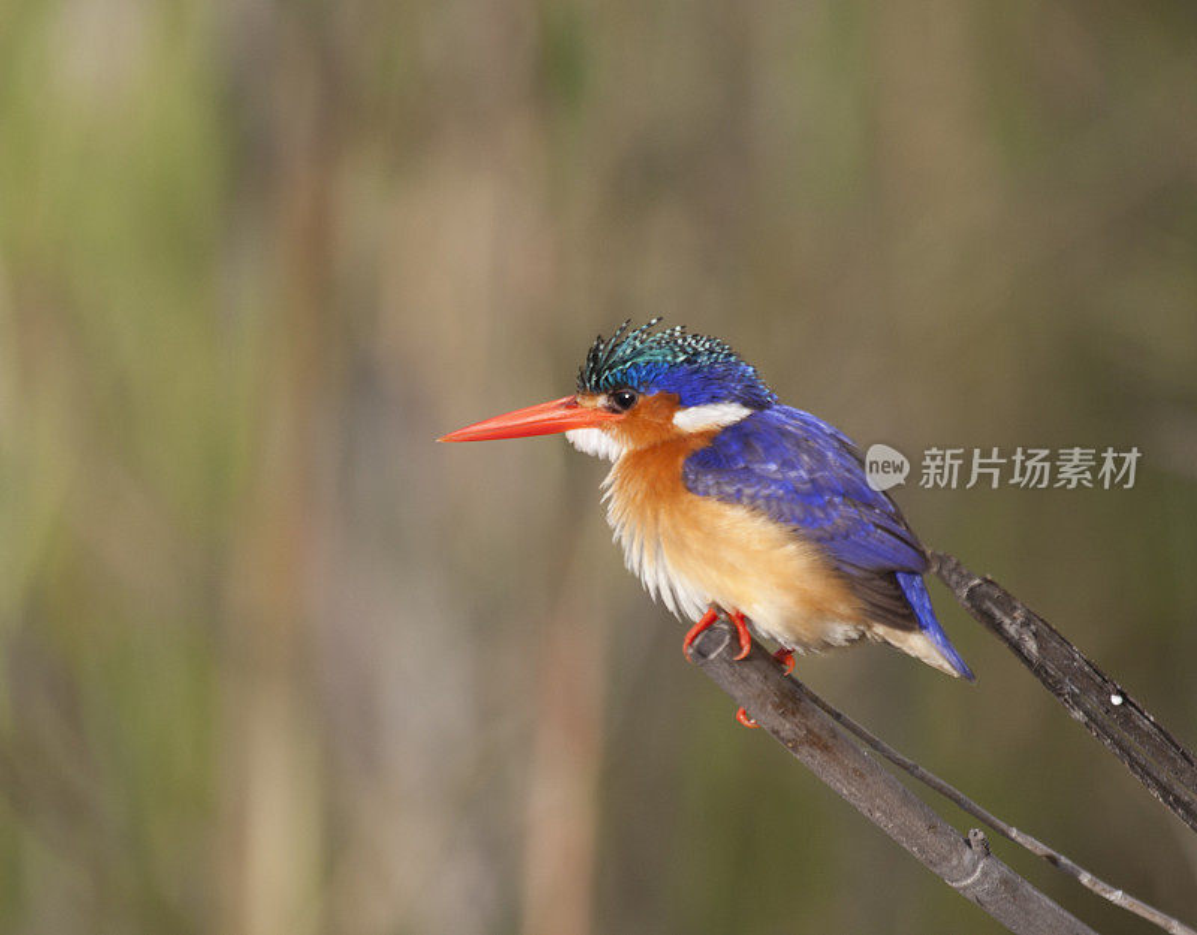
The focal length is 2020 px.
1. Pick the nearer of point column 1194, row 786 and the kingfisher at column 741, row 501.
point column 1194, row 786
2. I need the depth offset of point column 699, row 524 relative to point column 1124, row 724, please. Use centimetres.
8.0
3. what's the real distance the kingfisher at column 741, row 501 to point column 1124, row 724
Use centimetres.
10.1
4. Checking: how far is point column 668, row 540 from my camera right now, in centimetres?
40.6
5. Estimate the true distance between point column 699, row 524 and point column 668, row 540. Use centimetres.
0.8
